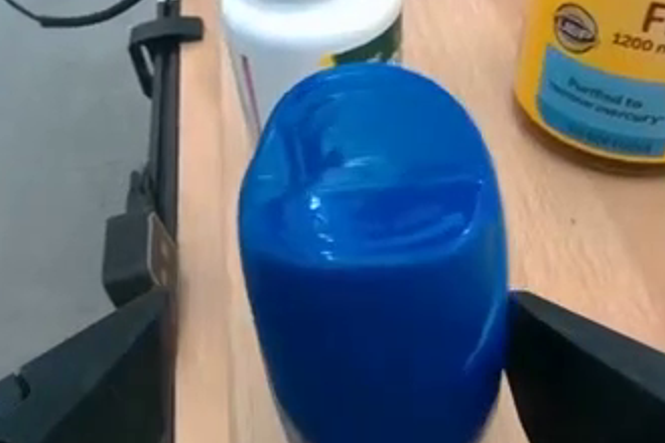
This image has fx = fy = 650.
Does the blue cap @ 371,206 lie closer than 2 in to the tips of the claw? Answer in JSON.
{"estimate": true}
